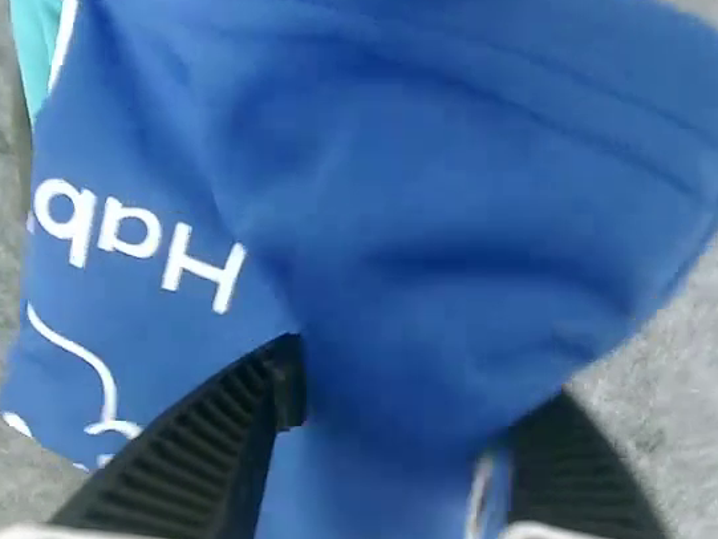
<question>Straight-line distance, the teal shirt @ x=31, y=16 to the spot at pixel x=670, y=449?</question>
<answer>280 millimetres</answer>
<question>what depth is the teal shirt @ x=31, y=16 at</question>
<answer>159 millimetres</answer>
<question>the depth at the spot at pixel x=138, y=67?</question>
<answer>128 millimetres</answer>
<question>Give me the depth of the spot at pixel x=646, y=463.</question>
<answer>258 millimetres</answer>
<question>What depth would a depth sensor at the camera report for the spot at pixel x=55, y=12?</question>
<answer>153 millimetres</answer>
<question>Is the separation between the spot at pixel x=670, y=449 and the camera under 110 millimetres? Write 1 for yes and 0 for no.</question>
<answer>0</answer>
